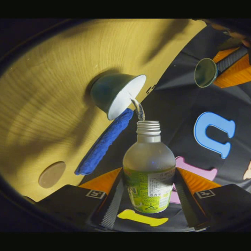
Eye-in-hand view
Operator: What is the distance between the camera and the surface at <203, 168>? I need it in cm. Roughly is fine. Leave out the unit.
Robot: 42
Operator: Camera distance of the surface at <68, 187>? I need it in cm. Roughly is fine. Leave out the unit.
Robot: 8
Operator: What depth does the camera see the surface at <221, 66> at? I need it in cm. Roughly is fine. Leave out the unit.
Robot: 12
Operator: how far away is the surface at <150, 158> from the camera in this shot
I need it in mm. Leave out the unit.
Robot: 105
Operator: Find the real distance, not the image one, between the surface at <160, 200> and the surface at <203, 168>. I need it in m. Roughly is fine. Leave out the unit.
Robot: 0.50
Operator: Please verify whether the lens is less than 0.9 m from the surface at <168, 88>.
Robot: yep
